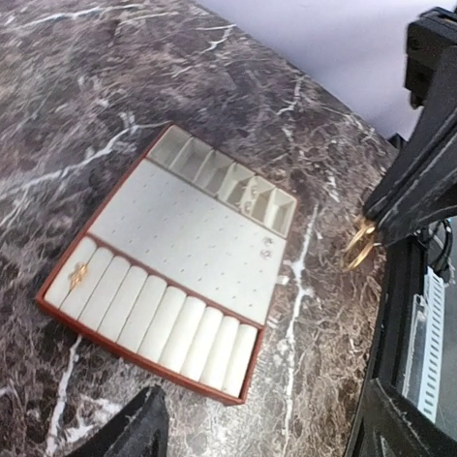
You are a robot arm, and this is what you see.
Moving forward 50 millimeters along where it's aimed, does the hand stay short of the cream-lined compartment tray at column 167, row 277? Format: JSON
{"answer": true}
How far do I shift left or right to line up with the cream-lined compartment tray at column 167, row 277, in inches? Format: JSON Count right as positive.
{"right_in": -2.7}
